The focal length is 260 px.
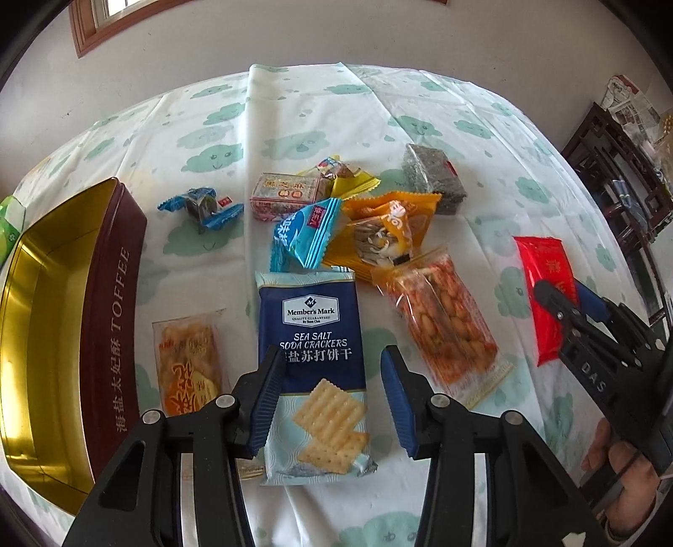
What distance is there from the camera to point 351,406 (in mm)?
120

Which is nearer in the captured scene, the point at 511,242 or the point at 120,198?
the point at 120,198

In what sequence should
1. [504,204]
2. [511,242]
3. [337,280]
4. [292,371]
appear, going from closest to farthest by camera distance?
[292,371] < [337,280] < [511,242] < [504,204]

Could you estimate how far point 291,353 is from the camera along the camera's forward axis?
12.6 cm

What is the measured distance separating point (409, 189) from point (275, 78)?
0.306 metres

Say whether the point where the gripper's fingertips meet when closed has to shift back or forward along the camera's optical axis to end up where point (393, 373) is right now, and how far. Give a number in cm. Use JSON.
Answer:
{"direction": "back", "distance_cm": 3.5}

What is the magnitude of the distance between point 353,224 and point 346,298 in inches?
1.78

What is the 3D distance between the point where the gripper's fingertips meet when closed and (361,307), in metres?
0.039

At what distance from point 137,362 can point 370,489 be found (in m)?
0.165

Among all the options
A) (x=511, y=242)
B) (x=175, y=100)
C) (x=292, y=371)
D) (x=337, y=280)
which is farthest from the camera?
(x=175, y=100)

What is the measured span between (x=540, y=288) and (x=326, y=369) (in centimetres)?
16.8

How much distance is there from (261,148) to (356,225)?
14.0 centimetres

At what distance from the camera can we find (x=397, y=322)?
0.513ft

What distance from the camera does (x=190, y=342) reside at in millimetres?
124

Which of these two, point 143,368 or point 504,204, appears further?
point 504,204

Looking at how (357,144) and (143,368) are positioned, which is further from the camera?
(357,144)

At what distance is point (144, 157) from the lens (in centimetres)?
21.4

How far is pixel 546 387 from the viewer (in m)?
0.140

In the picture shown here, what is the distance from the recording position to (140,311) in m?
0.145

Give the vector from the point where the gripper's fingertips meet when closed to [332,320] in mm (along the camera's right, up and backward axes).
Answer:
(-1, 16, -6)

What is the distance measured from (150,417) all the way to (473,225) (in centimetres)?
24.5

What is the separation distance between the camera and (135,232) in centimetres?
15.6

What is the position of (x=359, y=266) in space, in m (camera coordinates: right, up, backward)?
(0.015, 0.012, -0.159)

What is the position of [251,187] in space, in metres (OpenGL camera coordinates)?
(-0.066, 0.078, -0.188)

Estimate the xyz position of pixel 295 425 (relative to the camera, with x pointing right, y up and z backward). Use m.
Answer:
(-0.019, -0.067, -0.112)

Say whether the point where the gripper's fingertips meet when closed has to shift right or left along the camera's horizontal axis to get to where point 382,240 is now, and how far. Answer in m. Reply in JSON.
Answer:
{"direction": "right", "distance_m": 0.029}

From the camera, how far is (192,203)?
0.526 ft
